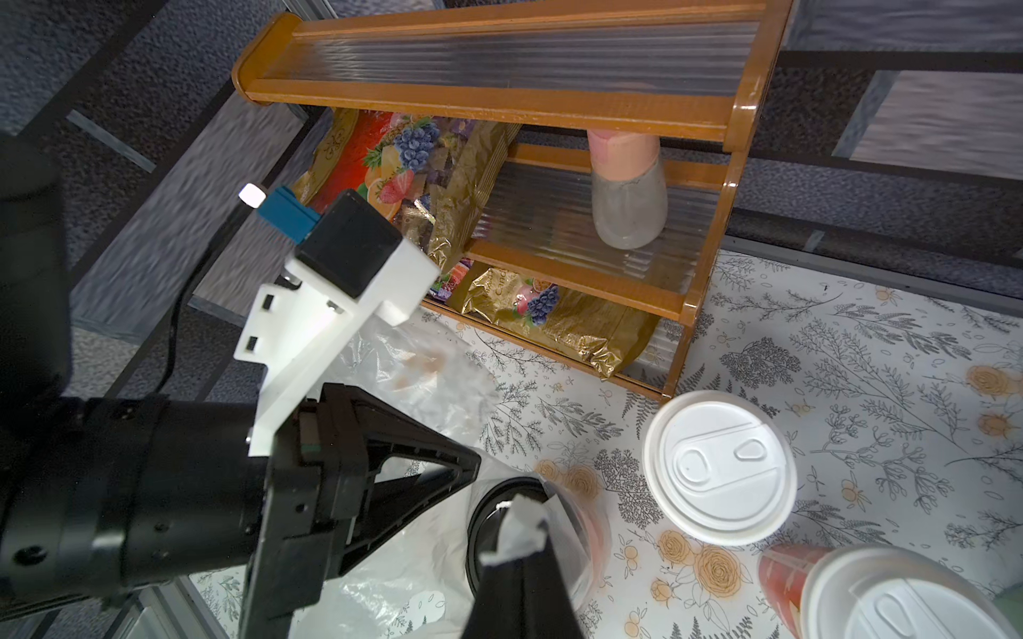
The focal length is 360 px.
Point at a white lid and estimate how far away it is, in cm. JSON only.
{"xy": [719, 464], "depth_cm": 22.5}
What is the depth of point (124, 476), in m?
0.107
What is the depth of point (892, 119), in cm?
29.9
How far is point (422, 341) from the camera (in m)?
0.519
